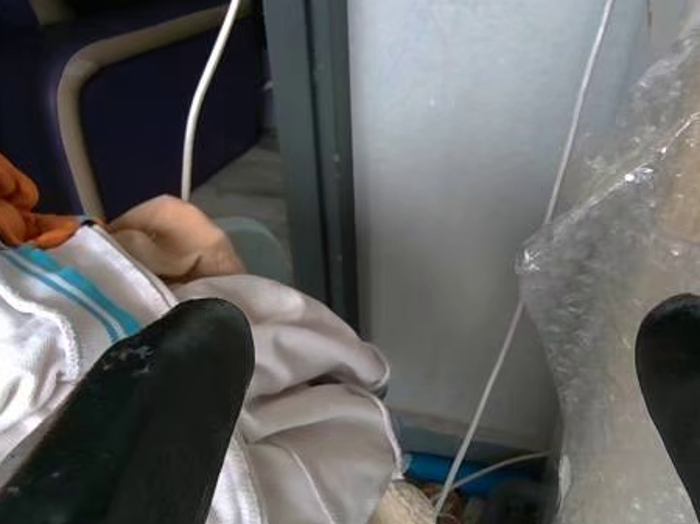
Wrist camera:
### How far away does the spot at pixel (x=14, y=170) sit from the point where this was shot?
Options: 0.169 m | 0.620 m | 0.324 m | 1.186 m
0.324 m

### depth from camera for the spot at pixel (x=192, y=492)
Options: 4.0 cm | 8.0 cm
8.0 cm

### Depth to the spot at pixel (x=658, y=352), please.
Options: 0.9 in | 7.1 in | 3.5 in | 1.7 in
3.5 in

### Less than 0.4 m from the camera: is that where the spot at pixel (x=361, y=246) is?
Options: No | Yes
No

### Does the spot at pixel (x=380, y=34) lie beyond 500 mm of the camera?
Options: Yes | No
Yes

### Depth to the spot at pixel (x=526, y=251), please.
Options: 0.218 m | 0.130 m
0.218 m

